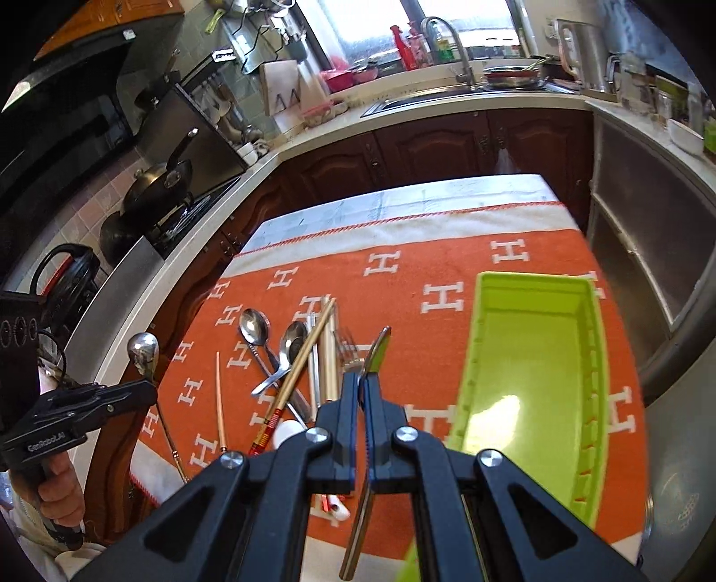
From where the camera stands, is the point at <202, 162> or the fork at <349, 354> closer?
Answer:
the fork at <349, 354>
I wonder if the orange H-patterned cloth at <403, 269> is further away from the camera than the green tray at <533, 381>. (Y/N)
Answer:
Y
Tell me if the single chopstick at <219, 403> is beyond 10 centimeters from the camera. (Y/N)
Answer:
Y
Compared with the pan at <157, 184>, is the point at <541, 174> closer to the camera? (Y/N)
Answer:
N
